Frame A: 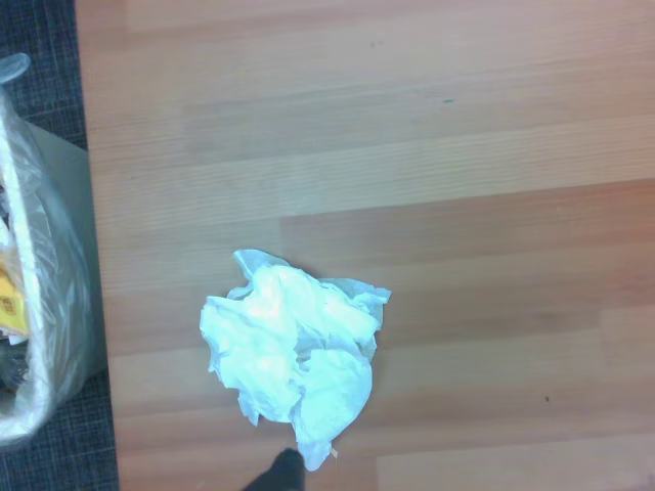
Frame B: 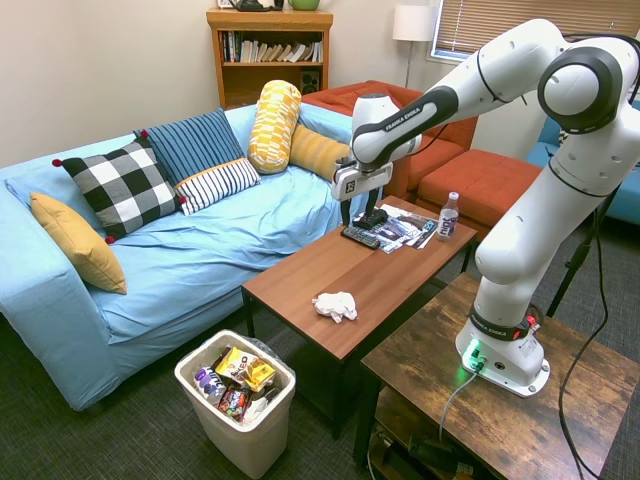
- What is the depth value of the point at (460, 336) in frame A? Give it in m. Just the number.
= 0.43
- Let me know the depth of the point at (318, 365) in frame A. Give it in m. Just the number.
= 0.41
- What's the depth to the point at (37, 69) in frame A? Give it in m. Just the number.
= 1.06
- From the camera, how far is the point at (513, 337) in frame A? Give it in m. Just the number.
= 0.43
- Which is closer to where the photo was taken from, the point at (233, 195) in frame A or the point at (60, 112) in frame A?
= point at (233, 195) in frame A
